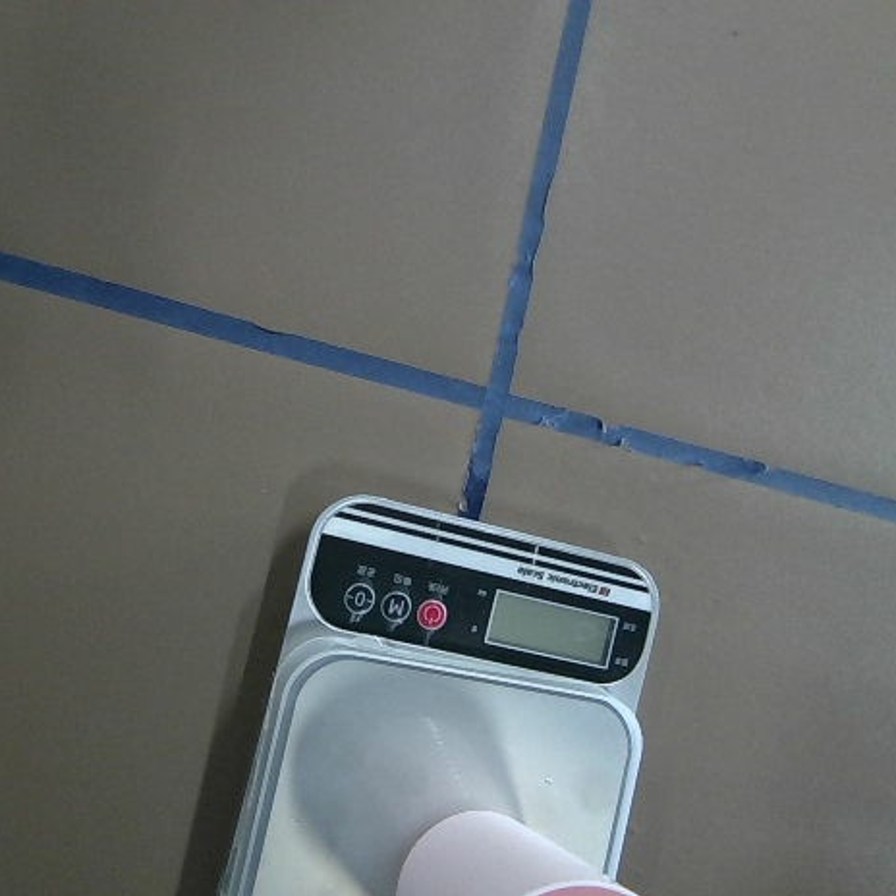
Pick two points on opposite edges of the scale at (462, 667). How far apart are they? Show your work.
Physical size ≈ 14.7 cm
Edge pixels: (269, 704), (631, 795)
Size in the image = √((631 − 269)² + (795 − 704)²) = 373 px
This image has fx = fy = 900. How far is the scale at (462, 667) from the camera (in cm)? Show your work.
Depth = focal length × physical size / size in the image = 900 × 14.7 / 373 = 35.5 cm
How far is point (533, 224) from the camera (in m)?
0.375
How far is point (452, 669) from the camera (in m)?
0.332
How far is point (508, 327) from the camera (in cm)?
37.2
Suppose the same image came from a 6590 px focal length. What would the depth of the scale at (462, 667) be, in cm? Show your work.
Depth = focal length × physical size / size in the image = 6590 × 14.7 / 373 = 259.7 cm
